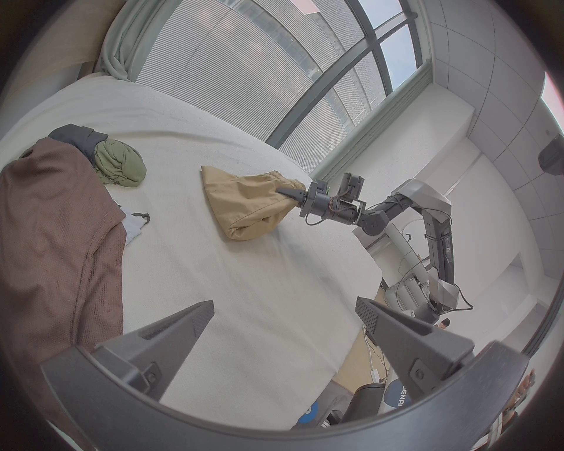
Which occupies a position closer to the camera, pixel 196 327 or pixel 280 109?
pixel 196 327

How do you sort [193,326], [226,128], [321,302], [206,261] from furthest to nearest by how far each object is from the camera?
1. [226,128]
2. [321,302]
3. [206,261]
4. [193,326]

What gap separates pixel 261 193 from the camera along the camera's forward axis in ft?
1.23

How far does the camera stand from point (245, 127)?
4.076 feet

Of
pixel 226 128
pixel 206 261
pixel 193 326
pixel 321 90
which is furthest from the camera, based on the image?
pixel 321 90

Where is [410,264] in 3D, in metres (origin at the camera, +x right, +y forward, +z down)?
(1.916, 1.814, 0.582)

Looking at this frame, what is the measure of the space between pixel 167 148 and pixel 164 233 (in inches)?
11.73

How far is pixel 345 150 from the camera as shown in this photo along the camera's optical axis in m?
1.73

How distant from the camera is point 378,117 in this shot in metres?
1.45

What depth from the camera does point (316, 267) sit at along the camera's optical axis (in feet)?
1.54

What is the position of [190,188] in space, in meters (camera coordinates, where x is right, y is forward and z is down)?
(-0.216, 0.323, -0.089)

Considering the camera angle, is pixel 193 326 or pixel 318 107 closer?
pixel 193 326

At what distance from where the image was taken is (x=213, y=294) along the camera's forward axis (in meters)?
0.22

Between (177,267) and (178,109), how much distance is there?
33.42 inches

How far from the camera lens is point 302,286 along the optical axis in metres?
0.37

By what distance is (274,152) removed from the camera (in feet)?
4.01

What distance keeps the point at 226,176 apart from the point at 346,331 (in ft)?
1.84

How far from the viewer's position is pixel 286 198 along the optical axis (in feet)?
1.23

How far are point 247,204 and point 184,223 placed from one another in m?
0.14

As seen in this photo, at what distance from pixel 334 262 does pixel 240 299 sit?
441 millimetres

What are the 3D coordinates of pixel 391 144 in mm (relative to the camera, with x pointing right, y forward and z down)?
(1473, 1626, -1093)

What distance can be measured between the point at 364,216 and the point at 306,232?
247mm

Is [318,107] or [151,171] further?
[318,107]
